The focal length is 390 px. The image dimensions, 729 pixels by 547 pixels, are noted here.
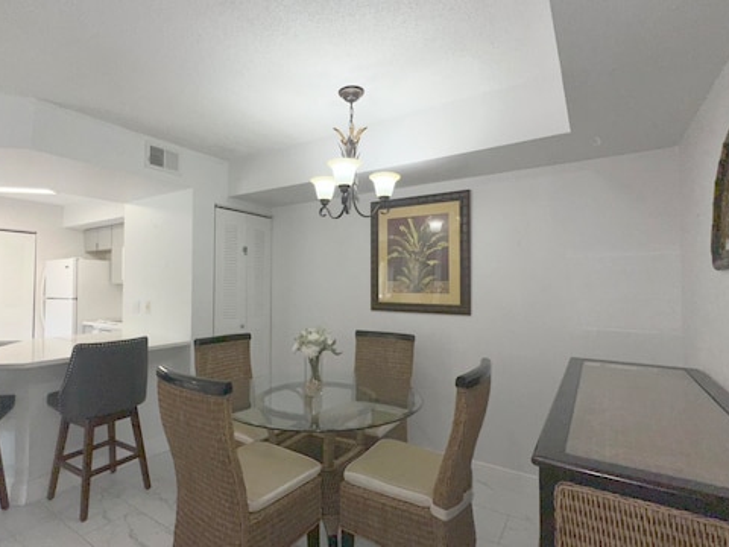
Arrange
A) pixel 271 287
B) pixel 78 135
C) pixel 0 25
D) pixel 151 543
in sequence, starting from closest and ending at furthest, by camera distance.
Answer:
pixel 0 25 < pixel 151 543 < pixel 78 135 < pixel 271 287

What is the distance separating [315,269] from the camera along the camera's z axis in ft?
11.6

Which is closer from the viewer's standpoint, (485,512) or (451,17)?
(451,17)

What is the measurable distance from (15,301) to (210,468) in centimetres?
484

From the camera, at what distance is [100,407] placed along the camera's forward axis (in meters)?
2.10

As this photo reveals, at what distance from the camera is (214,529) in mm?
1441

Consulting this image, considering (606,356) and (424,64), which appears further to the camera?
(606,356)

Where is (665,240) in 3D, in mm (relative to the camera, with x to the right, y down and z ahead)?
(1662, -183, 2384)

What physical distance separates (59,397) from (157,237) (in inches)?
62.4

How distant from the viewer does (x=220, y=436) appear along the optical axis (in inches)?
53.2

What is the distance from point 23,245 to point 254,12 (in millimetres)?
4920

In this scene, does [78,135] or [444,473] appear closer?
[444,473]

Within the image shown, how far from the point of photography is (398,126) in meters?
2.59

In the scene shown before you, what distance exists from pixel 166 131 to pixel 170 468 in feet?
8.12

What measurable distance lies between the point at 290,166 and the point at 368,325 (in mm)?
1439

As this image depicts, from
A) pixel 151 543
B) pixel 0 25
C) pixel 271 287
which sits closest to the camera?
pixel 0 25

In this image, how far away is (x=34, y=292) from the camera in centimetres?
454

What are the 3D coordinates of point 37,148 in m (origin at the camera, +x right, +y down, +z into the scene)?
(-1.91, -0.73, 2.04)

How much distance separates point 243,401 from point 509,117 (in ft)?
7.42

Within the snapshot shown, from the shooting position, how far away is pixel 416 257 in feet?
9.96

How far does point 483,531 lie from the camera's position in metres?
2.20

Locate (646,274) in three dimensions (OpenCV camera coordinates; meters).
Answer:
(1.59, 0.00, 2.42)

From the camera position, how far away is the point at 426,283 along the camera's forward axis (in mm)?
3013
